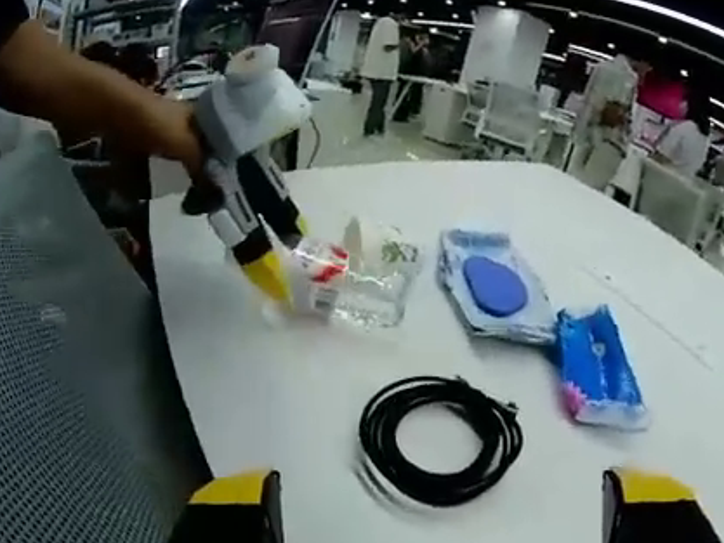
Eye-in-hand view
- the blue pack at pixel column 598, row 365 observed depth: 0.30 meters
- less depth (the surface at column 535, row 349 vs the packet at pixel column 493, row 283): the surface at column 535, row 349
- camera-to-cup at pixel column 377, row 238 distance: 0.36 meters
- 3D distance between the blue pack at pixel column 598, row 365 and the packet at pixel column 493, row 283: 0.16 meters
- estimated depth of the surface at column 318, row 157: 2.29 meters
